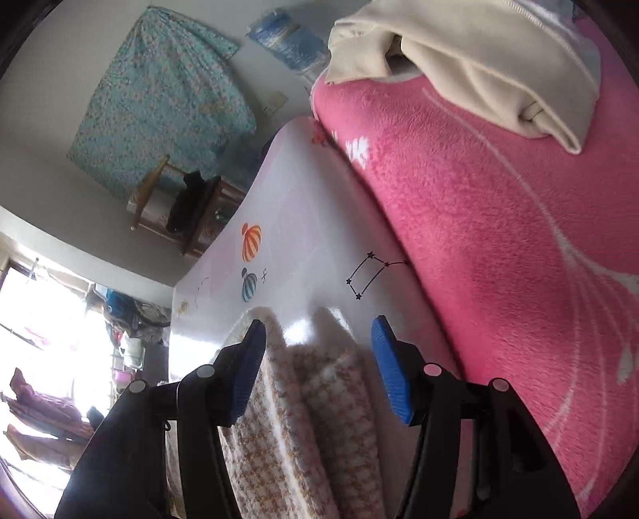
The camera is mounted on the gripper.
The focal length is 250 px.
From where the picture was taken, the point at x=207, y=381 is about 7.0 cm away.
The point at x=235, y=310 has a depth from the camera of 34.7 cm.
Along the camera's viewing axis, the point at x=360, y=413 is 12.8 cm out.
